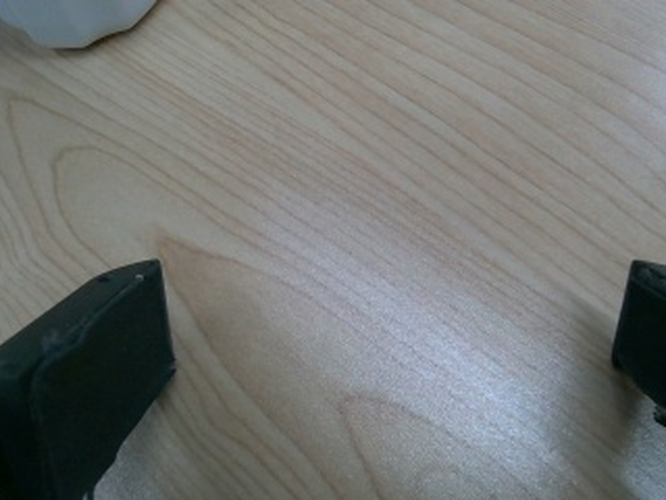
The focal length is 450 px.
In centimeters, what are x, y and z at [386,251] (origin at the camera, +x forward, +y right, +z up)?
(10.7, 1.3, 0.0)

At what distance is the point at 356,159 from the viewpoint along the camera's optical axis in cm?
11.9

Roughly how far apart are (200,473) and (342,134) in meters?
0.087

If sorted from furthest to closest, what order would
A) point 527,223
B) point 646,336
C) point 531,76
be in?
point 531,76, point 527,223, point 646,336

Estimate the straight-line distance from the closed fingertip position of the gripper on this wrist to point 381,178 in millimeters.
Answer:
25

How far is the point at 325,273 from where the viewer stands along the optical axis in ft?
0.345

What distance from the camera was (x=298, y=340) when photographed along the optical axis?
0.099 metres

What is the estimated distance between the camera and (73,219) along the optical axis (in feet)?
0.374

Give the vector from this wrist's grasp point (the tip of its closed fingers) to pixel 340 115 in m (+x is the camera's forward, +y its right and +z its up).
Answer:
(0.014, -0.011, 0.044)

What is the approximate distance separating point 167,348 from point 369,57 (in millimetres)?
101

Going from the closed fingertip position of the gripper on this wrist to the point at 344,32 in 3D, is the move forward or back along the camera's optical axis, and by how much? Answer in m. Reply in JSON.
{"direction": "forward", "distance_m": 0.029}

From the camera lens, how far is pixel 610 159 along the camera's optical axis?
4.58 inches

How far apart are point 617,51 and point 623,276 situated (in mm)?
77

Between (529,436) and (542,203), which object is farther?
(542,203)

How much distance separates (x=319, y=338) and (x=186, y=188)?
0.053 m

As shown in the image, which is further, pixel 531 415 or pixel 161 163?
pixel 161 163

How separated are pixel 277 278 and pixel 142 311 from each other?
1.40 inches

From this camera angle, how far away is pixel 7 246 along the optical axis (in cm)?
11.1

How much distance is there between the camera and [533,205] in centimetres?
11.1

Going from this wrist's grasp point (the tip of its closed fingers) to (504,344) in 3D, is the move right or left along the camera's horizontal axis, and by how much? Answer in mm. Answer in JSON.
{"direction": "right", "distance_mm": 24}

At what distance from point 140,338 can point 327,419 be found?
40mm

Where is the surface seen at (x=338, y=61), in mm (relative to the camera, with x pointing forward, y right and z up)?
(135, 2, 57)

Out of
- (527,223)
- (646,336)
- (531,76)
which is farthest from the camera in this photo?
(531,76)

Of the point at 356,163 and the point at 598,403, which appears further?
the point at 356,163

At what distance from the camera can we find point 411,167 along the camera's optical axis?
0.117 m

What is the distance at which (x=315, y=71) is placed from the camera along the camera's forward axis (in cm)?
13.4

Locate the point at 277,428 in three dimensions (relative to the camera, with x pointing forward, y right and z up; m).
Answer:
(0.091, -0.011, -0.036)
